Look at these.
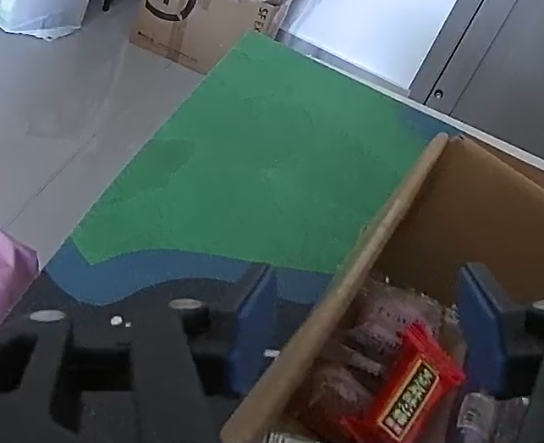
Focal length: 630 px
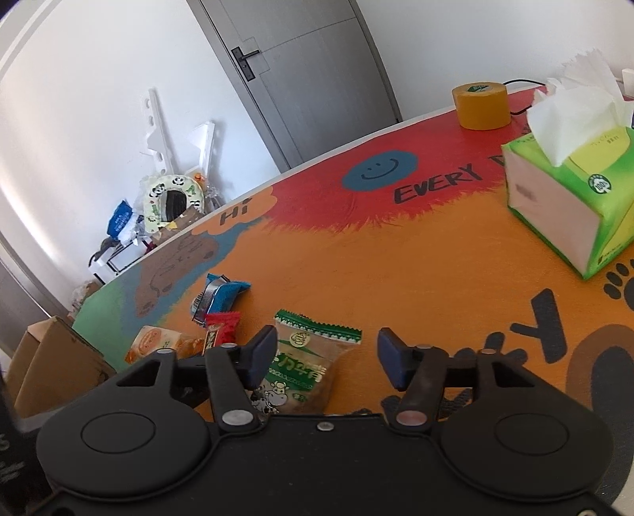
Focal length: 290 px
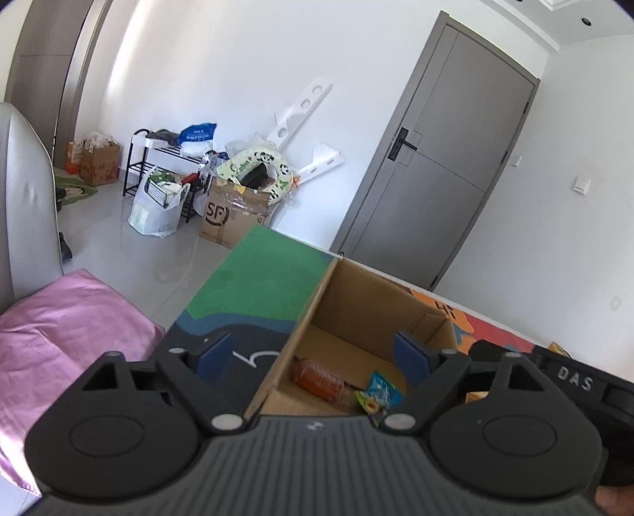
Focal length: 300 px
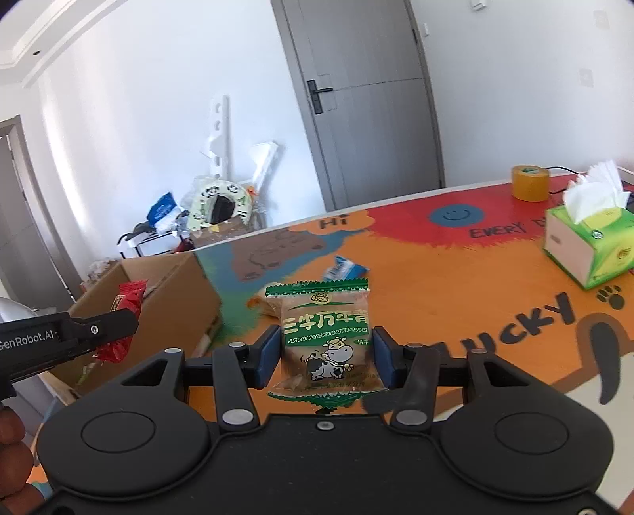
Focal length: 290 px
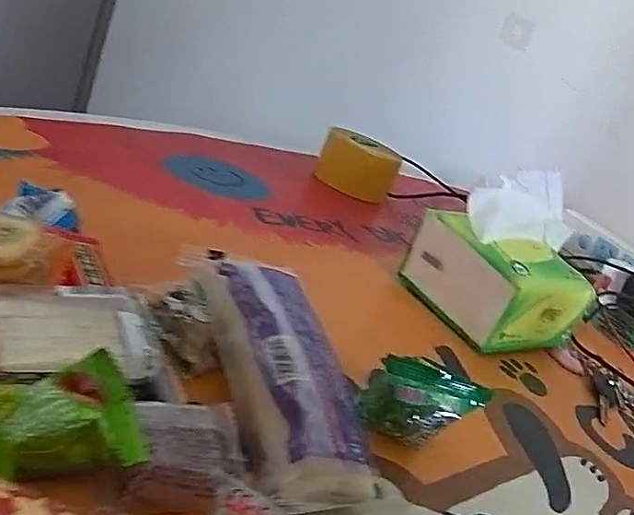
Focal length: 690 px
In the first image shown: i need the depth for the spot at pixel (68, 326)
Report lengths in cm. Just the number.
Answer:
9.6
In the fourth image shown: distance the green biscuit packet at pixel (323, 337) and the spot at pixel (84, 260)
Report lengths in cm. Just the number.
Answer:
303.9
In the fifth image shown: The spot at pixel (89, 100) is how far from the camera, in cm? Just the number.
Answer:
201.4
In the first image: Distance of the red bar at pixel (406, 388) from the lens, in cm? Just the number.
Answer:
23.7
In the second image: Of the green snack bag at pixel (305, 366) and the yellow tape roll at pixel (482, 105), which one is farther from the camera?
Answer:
yellow tape roll
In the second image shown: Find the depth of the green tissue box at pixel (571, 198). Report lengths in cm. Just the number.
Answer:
12.1
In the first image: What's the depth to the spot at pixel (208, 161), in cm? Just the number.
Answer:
37.6
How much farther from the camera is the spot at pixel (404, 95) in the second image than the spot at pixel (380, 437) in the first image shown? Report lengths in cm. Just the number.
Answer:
124.8
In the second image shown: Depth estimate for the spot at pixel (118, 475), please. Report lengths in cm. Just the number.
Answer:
3.2
